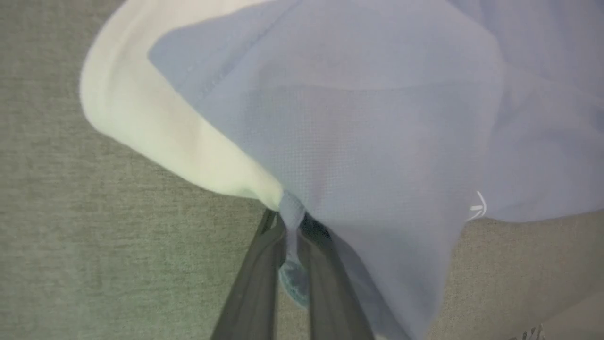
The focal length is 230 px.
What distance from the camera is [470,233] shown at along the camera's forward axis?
0.15 m

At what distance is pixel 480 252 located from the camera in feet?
0.50

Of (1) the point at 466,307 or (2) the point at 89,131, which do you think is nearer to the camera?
(2) the point at 89,131

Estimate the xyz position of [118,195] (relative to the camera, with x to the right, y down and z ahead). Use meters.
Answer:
(-0.072, 0.013, 0.091)

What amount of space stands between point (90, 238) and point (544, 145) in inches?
11.14

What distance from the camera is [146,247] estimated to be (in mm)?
94

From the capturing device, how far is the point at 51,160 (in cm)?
8.4

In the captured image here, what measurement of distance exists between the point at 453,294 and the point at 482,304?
32 millimetres

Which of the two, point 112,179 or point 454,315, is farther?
point 454,315

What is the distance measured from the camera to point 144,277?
3.68 inches

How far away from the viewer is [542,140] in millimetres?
167

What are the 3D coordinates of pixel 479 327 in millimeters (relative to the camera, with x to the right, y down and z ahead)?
(127, 116, 156)

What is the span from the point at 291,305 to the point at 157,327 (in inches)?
2.33

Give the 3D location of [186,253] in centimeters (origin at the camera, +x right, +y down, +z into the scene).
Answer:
(-4.9, 3.9, 9.9)

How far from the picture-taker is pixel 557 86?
16.4cm

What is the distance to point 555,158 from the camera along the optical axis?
170mm

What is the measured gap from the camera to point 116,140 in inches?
3.54

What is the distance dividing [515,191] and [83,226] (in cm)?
24.8

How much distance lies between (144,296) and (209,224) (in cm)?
3.8

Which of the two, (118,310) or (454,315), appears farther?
(454,315)

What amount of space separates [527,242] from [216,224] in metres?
0.22
